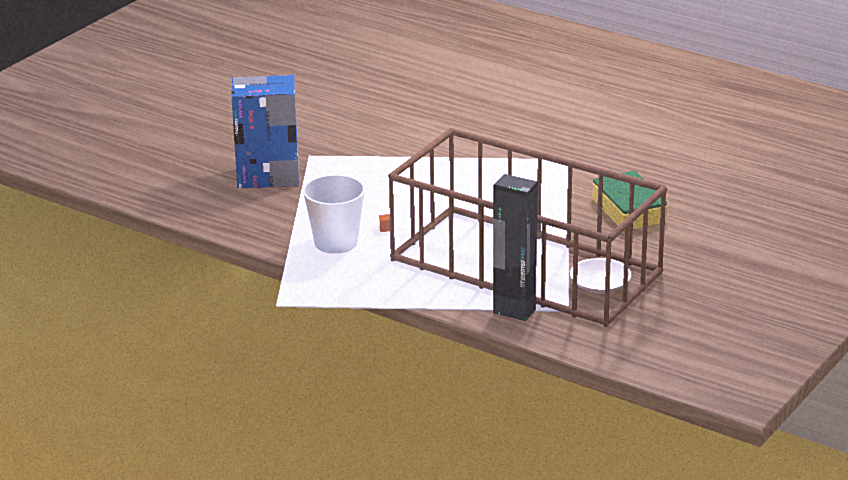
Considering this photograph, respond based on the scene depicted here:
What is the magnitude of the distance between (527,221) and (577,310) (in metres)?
0.162

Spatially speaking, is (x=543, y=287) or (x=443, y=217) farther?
(x=443, y=217)

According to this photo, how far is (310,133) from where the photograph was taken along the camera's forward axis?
3510mm

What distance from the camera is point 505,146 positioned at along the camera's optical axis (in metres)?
3.156

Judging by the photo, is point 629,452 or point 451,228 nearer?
point 451,228

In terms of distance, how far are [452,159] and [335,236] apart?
216 mm

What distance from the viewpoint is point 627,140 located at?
11.399 ft

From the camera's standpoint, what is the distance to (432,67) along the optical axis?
3718 millimetres

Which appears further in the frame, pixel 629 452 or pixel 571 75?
pixel 629 452

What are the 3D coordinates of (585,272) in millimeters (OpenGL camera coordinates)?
(229, -46, -3100)

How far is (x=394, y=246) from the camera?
10.301 ft

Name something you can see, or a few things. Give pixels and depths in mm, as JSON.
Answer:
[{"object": "bowl", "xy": [596, 275], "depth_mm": 3101}, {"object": "box", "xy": [515, 246], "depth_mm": 2953}]

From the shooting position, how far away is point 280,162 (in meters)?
3.333

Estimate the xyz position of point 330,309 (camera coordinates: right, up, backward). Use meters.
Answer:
(-0.187, -0.139, -4.390)

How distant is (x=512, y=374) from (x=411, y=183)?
1.177 m

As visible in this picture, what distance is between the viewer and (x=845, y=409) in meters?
3.900

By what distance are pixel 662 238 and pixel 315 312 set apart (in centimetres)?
142.2

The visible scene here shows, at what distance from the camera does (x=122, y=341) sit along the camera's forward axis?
4.297 m
